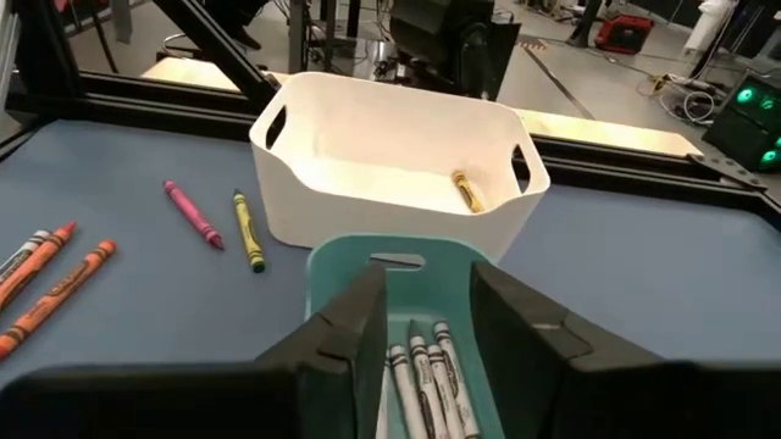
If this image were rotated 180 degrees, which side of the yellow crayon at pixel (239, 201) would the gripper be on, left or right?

left

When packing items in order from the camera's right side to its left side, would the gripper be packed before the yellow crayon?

yes

